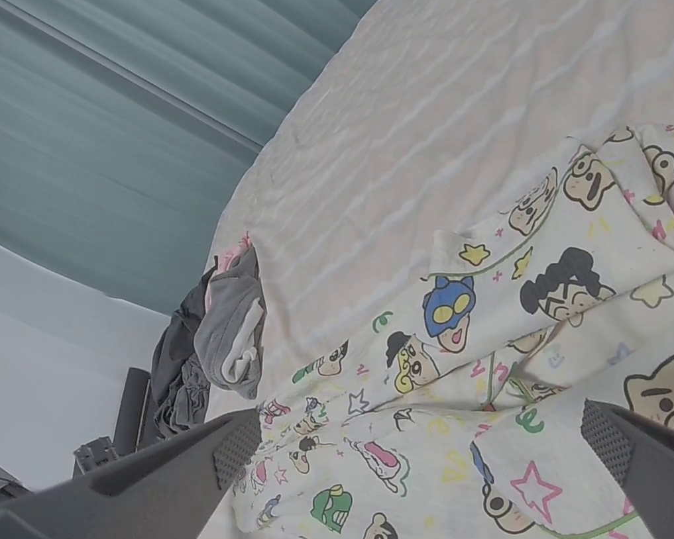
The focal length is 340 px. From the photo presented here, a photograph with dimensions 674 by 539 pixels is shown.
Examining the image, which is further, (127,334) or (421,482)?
(127,334)

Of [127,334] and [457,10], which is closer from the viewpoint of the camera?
[457,10]

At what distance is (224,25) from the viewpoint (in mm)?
1237

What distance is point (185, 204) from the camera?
1891 mm

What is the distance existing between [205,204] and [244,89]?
710 millimetres

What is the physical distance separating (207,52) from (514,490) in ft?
5.590

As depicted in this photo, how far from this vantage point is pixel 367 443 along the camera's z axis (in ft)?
0.842

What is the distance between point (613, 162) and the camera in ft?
0.457

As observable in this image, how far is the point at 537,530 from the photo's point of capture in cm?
13.4

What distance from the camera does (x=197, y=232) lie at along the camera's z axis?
2.052 m

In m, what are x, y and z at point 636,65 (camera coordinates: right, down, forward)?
(0.213, -0.150, 0.162)

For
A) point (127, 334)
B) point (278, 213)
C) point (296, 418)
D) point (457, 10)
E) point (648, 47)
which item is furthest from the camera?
point (127, 334)

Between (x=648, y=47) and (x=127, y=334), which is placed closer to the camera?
(x=648, y=47)

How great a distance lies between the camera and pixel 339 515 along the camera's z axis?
0.835 feet

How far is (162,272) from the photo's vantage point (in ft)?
7.420

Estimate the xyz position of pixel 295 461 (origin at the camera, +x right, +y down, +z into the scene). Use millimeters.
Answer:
(-49, 197, 334)

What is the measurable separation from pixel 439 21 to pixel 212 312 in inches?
25.63

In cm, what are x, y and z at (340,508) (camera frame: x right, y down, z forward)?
(-0.4, 20.0, 25.9)

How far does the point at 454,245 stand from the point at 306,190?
47.3 centimetres

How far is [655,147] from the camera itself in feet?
0.437

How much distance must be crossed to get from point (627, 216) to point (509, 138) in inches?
6.32

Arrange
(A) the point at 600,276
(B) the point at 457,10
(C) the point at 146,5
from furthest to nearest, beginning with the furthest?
1. (C) the point at 146,5
2. (B) the point at 457,10
3. (A) the point at 600,276

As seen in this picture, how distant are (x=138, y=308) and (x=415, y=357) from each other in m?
2.756
